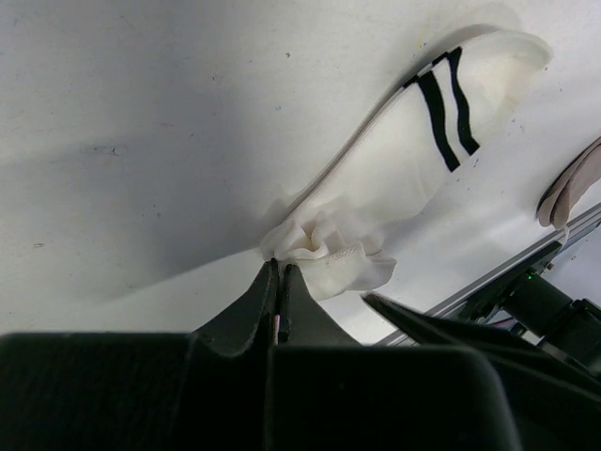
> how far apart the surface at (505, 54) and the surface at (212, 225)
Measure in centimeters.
about 15.4 centimeters
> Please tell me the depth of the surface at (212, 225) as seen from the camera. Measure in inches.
about 5.5 inches
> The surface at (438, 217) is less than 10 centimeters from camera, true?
no
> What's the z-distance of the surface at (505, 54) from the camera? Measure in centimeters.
about 16.9 centimeters
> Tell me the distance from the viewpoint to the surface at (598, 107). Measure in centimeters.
about 29.6 centimeters
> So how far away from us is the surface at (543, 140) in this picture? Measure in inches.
about 10.7 inches
